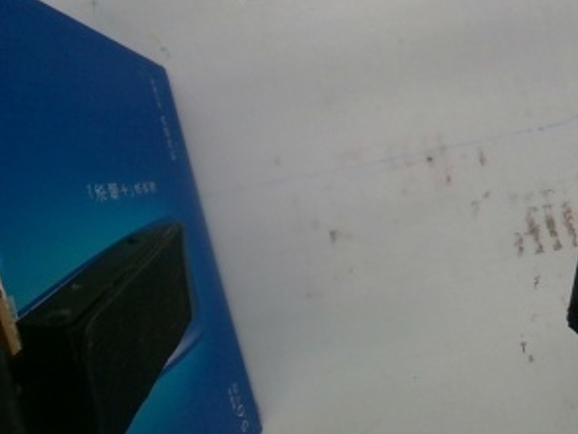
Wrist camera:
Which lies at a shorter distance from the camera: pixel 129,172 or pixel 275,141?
pixel 129,172
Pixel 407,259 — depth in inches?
10.5 inches
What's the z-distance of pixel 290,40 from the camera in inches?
10.2 inches
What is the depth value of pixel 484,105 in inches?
9.7 inches
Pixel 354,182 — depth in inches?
10.4 inches
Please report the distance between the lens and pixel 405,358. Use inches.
10.9 inches
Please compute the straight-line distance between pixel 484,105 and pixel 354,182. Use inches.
3.6 inches
